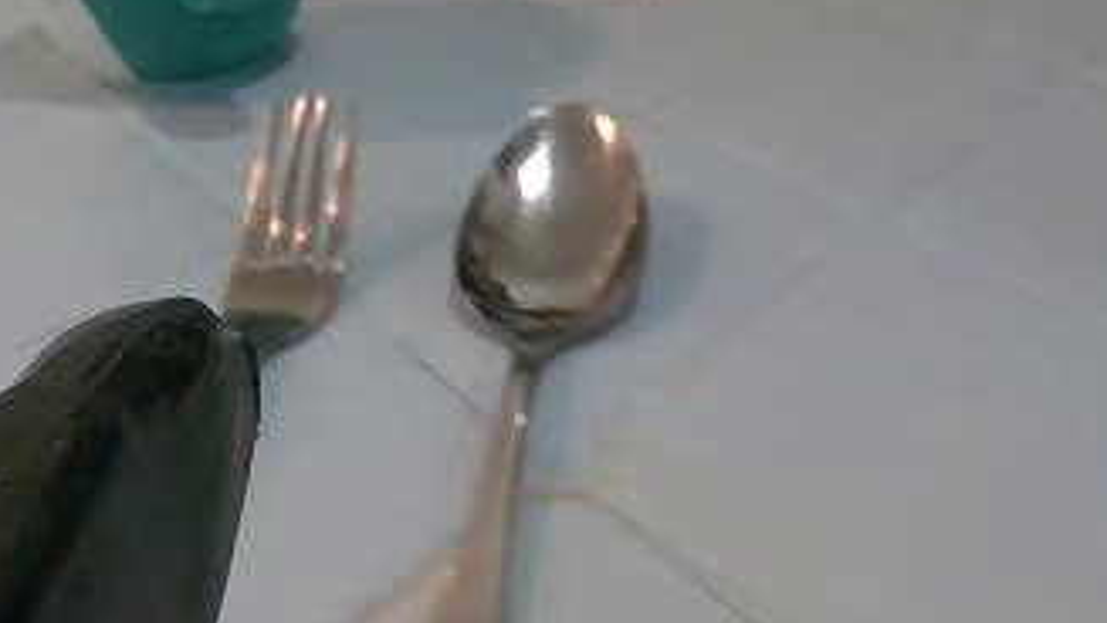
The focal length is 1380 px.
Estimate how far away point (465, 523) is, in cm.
23.5
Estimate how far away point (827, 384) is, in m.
0.27
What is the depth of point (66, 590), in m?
0.07
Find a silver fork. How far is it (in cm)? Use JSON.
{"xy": [296, 221], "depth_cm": 30.0}
